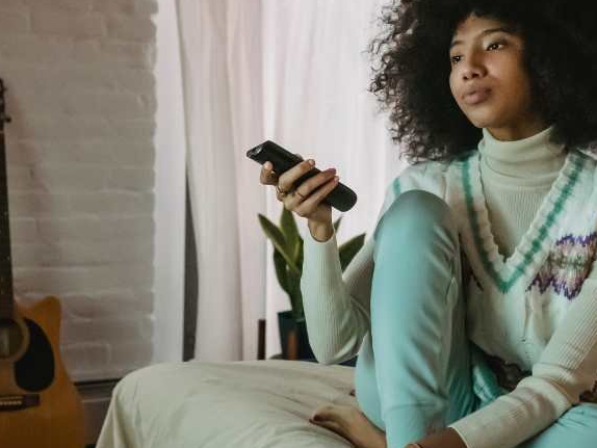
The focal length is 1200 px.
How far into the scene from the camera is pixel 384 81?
2138mm

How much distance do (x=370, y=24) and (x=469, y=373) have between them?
198 centimetres

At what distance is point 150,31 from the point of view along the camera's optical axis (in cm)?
353

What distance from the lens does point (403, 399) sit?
5.42 ft

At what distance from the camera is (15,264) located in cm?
338

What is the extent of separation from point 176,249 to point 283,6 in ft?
2.67

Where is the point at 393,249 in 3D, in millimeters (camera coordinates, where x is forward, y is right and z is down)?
(1716, 134, 36)

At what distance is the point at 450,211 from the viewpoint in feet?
5.87

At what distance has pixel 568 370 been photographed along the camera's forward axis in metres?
1.68

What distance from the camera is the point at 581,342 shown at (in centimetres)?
169

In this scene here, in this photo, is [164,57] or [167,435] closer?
[167,435]

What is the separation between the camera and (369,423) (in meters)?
1.88

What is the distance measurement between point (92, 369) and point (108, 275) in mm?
279

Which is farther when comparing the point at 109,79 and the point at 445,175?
the point at 109,79

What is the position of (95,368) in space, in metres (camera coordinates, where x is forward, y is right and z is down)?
(3.54, -0.60, 0.43)

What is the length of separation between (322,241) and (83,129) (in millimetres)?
1820

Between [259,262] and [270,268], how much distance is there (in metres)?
0.14

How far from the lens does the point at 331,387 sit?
2.29 metres

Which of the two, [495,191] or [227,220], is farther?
[227,220]

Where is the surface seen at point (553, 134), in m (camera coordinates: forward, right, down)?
(1.88, 0.39, -0.14)

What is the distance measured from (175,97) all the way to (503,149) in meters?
1.91
